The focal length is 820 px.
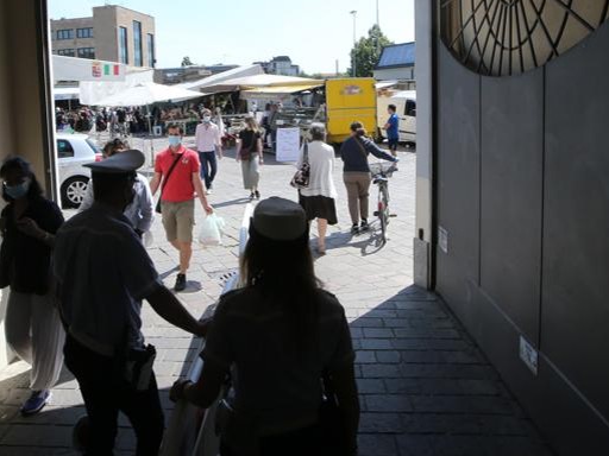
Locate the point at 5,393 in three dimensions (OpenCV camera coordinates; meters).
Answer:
(-2.08, 1.15, 5.57)

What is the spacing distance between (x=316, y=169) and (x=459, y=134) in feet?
10.3

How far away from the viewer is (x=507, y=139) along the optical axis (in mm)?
5740

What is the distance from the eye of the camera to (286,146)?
23466mm

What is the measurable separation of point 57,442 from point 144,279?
185 cm

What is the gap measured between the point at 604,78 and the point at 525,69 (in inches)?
74.6

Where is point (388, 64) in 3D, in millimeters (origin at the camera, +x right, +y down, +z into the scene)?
(5576, -10969, 55459)

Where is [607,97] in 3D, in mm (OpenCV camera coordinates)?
(1428, -617, 3987)

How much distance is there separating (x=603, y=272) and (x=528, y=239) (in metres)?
1.21

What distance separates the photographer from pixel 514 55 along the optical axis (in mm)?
6073

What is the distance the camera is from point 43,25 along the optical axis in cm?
627

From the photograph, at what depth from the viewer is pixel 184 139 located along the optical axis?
111 feet

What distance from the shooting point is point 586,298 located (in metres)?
4.28

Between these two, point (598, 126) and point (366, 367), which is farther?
point (366, 367)

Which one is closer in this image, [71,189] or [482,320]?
[482,320]

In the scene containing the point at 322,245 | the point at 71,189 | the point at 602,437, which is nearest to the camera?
the point at 602,437

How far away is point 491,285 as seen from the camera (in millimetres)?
6236

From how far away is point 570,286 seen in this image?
451cm

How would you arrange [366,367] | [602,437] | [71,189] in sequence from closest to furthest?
[602,437] < [366,367] < [71,189]

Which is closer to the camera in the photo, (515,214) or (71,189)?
(515,214)

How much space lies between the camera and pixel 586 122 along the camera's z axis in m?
4.25

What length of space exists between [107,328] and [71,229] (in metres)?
0.47

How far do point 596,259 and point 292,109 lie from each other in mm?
30856
